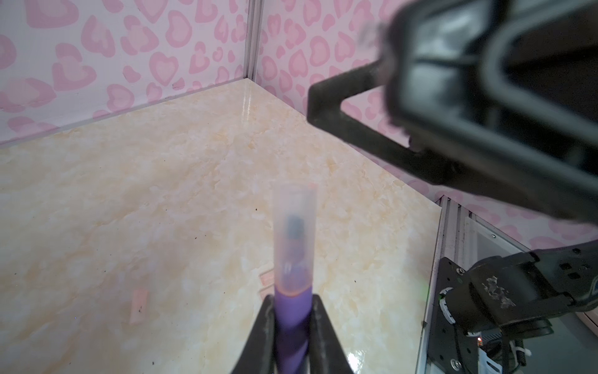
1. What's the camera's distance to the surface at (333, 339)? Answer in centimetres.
Somewhere near 6.3 cm.
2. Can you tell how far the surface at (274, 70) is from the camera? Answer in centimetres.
The depth is 71.2 cm.
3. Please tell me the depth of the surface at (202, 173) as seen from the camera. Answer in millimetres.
Around 420 mm.
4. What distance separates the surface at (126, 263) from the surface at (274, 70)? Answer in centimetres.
I get 65.4 cm.
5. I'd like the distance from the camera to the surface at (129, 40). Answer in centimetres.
Depth: 43.8 cm.
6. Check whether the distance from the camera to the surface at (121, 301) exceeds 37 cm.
no
